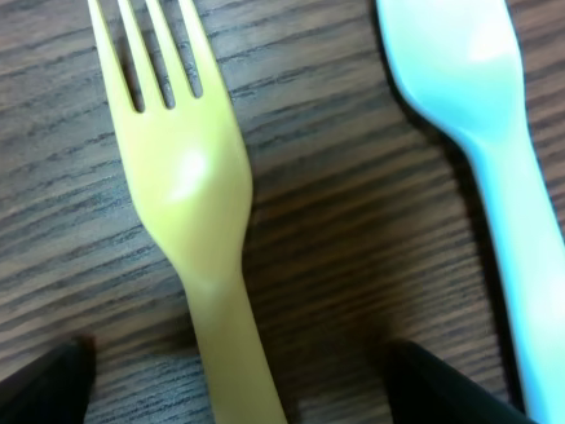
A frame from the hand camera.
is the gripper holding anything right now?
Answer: no, nothing gripped
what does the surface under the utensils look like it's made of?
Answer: It looks like dark wood or a wood-grain finish.
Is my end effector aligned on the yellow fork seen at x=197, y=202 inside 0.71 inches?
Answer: No.
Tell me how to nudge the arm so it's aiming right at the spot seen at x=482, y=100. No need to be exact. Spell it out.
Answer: Two inches right and two inches up.
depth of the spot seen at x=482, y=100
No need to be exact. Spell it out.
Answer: Three inches.
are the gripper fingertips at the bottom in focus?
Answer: no, they're blurry
